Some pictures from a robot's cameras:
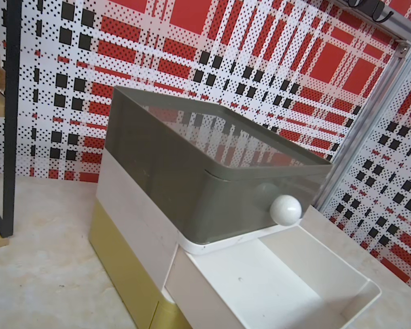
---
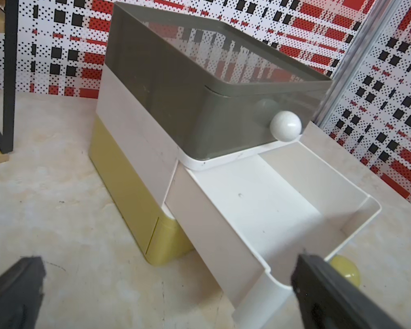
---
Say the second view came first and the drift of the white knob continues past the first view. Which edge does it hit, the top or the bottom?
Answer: The bottom
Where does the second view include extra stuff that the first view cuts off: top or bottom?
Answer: Bottom
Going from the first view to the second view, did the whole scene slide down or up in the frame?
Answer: Up
